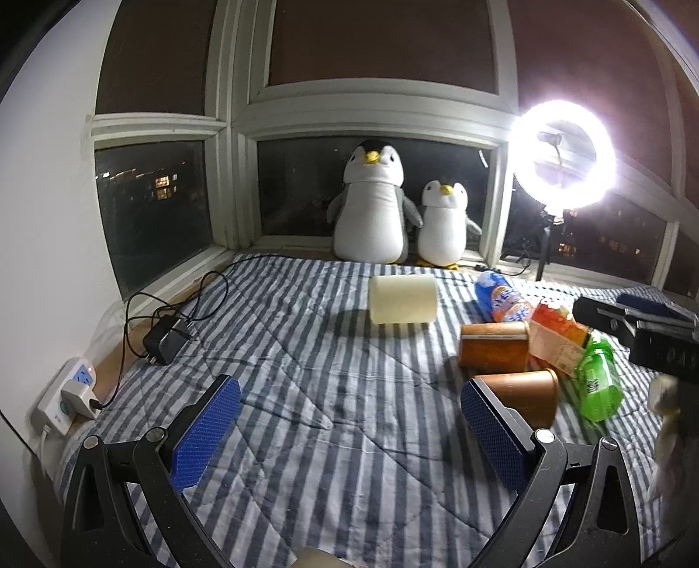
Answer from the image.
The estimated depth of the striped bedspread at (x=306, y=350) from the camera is 14.0 inches.
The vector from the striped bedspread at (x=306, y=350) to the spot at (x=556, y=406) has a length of 12.2 inches.
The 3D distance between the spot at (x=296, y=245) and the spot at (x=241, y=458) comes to 24.9 inches.
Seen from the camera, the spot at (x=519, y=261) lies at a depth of 25.8 inches.
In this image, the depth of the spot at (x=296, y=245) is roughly 29.9 inches.
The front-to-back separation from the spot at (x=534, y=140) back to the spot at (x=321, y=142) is 7.2 inches.
